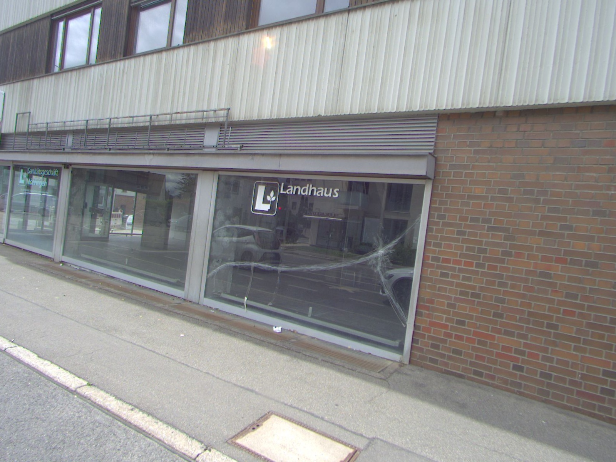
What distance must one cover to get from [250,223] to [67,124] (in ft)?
19.7

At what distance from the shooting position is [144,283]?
24.1 feet

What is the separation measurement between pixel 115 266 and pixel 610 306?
8448 mm

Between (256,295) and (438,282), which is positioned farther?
(256,295)

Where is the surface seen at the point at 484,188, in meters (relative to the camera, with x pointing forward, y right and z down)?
(4.39, 2.01, -0.46)

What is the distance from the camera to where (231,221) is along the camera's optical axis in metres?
6.95

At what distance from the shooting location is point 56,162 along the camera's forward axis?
28.9 feet

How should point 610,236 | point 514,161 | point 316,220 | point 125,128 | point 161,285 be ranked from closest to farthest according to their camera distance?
point 610,236
point 514,161
point 161,285
point 125,128
point 316,220

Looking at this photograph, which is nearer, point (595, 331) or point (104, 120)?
point (595, 331)

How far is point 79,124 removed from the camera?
8.74 meters

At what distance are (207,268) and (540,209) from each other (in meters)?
4.93

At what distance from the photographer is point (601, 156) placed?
3.87 metres

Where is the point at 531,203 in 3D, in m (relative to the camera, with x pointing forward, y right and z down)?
(4.16, 2.40, -0.28)

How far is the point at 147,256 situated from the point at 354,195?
638 cm

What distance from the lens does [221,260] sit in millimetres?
6825

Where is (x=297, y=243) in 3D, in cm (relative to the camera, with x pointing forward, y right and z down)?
(1921, -54, 63)

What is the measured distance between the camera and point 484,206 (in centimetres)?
438

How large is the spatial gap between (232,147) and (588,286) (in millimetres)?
4924

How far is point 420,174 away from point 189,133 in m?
4.42

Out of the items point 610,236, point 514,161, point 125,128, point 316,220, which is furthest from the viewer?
point 316,220

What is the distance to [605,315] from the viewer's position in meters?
3.75

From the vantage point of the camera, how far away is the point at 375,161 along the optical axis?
4707 millimetres

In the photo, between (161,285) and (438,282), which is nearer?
(438,282)
